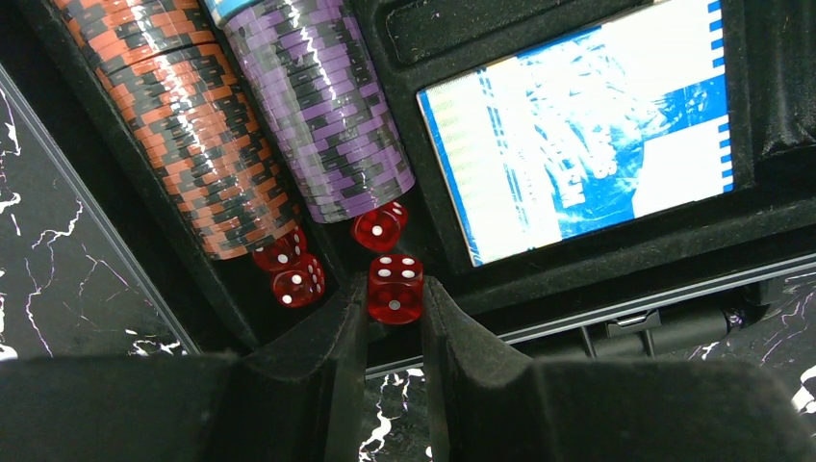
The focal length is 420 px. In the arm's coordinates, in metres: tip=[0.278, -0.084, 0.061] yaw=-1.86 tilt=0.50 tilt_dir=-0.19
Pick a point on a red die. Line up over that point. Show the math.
Red die: at (395, 273)
Where the gripper would land: (393, 284)
Error right in the picture ≈ 0.001 m
Error up in the picture ≈ 0.009 m
Picture right, in the arm's axes = (cos(yaw), sin(yaw)) = (cos(-1.86), sin(-1.86)) = (-0.285, -0.958)
Picture up, in the arm's axes = (-sin(yaw), cos(yaw)) = (0.958, -0.285)
Move = error right × picture right + error up × picture up = 0.001 × (-0.285, -0.958) + 0.009 × (0.958, -0.285) = (0.008, -0.004) m
Goal = tip + move = (0.278, -0.084) + (0.008, -0.004) = (0.286, -0.088) m
Distance to move = √(0.008² + (-0.004)²) = 0.009 m
Lined up to begin with (within 0.02 m)? 0.009 < 0.02, so yes
